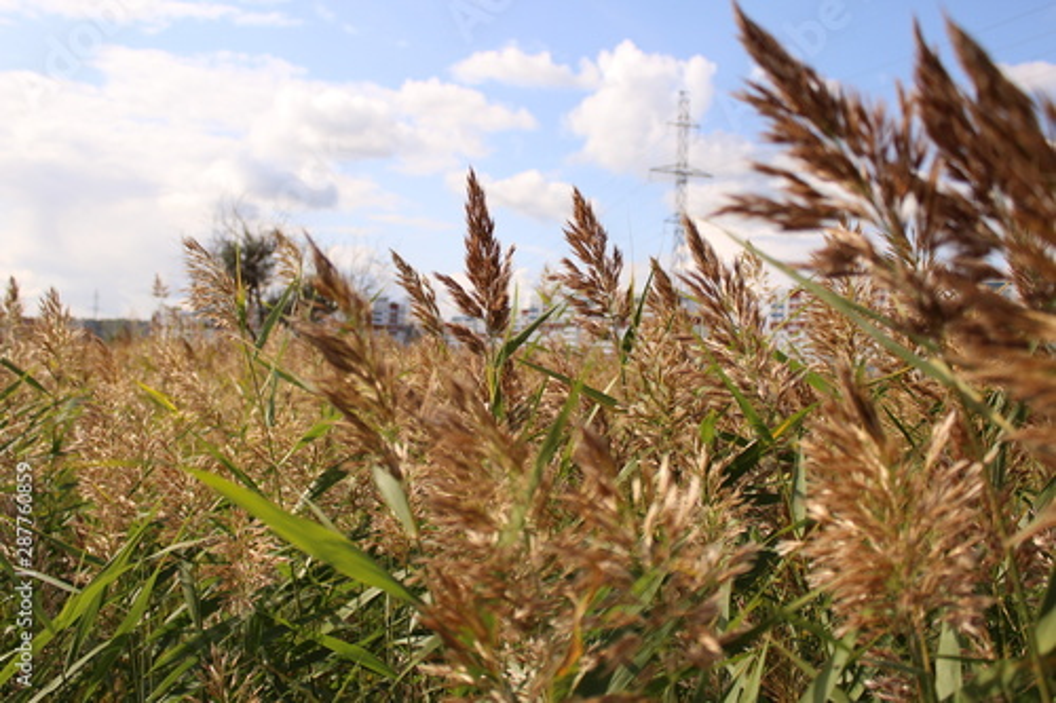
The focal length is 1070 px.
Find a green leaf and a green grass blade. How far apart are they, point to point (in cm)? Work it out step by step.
Green leaf: pixel (885, 338), depth: about 93.0 cm
Green grass blade: pixel (309, 537), depth: about 98.8 cm
Difference across the image: about 54.6 cm
Depth difference = 98.8 - 93.0 = 5.8 cm
Total distance = sqrt(difference across the image^2 + depth difference^2) = sqrt(54.6^2 + 5.8^2) = 54.9 cm
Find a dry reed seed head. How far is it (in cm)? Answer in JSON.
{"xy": [482, 267], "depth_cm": 140.5}
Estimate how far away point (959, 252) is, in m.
0.80
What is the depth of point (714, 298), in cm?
137.6
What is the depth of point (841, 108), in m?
0.82
